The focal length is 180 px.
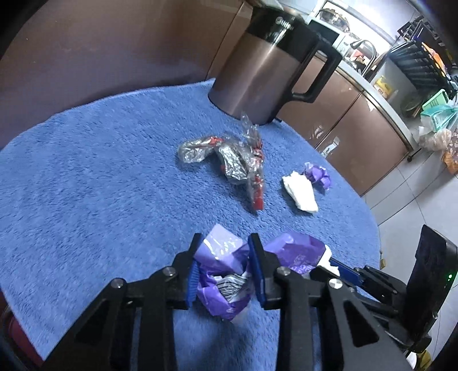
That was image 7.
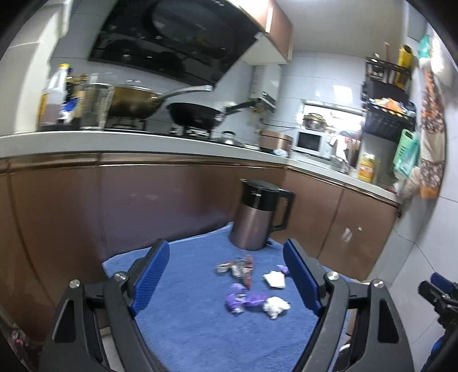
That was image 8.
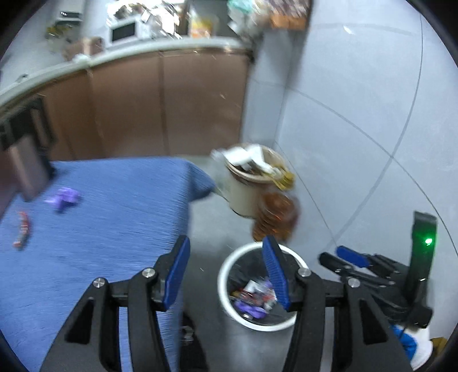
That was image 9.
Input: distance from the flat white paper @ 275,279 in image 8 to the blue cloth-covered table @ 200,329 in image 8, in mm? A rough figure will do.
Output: 263 mm.
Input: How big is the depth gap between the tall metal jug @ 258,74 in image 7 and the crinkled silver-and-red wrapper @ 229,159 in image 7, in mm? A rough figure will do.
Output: 71 mm.
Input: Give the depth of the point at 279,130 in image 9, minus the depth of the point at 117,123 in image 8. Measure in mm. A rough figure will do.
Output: 227 mm.
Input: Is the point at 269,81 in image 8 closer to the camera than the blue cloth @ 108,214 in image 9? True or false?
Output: False.
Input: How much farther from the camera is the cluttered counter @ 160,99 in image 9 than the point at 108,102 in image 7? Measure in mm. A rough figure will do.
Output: 589 mm.
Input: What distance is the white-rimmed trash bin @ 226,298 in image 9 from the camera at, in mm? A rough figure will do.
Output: 353 mm.
